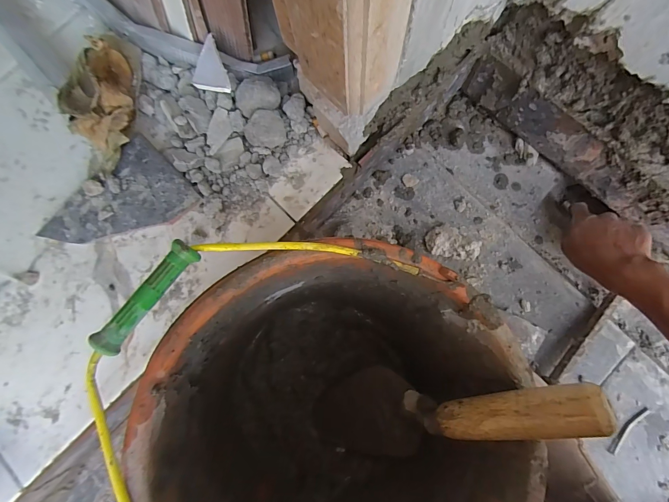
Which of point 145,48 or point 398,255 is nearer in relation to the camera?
point 398,255

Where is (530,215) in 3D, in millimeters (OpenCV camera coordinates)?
(274, -50, 466)

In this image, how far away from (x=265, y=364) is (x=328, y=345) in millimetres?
76

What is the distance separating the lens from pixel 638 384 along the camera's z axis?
41.8cm

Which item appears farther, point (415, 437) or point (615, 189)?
point (615, 189)

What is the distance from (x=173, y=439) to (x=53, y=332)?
0.239m

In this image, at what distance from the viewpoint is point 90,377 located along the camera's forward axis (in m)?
0.189

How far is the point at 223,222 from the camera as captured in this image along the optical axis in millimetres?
376

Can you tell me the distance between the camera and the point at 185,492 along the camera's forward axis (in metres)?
0.233

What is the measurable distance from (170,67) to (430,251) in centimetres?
38.0

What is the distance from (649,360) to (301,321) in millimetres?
442

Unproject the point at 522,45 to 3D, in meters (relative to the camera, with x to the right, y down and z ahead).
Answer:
(0.209, -0.229, 0.372)

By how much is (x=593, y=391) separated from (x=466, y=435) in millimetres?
92

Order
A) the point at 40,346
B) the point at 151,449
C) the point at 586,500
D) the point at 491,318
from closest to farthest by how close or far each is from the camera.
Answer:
1. the point at 151,449
2. the point at 491,318
3. the point at 586,500
4. the point at 40,346

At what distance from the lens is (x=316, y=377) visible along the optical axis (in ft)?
1.283

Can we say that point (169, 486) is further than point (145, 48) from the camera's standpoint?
No

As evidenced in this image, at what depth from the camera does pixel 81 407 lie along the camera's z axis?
1.172ft

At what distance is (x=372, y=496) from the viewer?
33.9 cm

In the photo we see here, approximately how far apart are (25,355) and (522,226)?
2.050 ft

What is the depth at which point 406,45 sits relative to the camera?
249 millimetres

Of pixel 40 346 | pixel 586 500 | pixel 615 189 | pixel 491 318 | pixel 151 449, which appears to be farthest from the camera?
pixel 615 189

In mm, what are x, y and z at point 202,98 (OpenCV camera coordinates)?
(-148, -171, 375)

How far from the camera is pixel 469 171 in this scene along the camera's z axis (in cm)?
47.6
